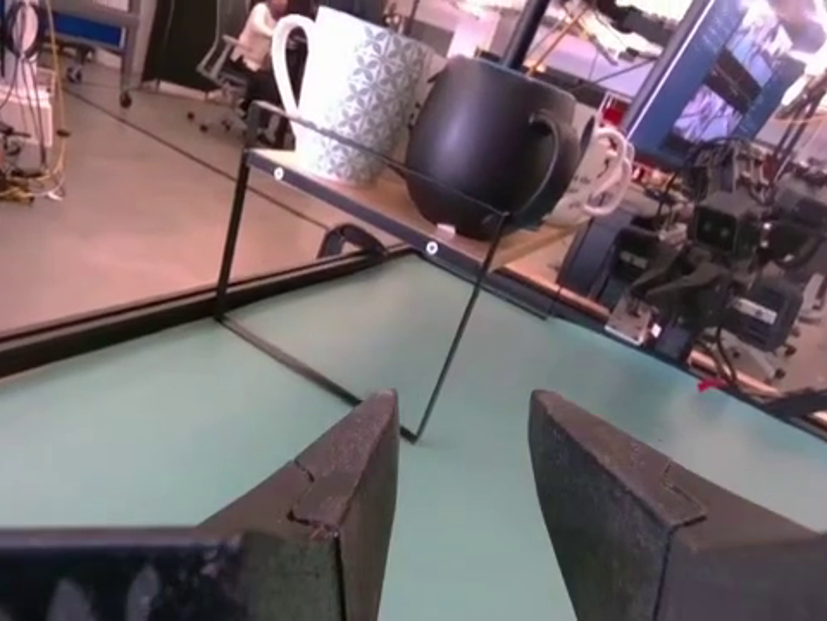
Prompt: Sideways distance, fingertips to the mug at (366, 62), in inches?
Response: Left: 1.7 in

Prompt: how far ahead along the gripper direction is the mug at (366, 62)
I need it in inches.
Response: About 11.7 in

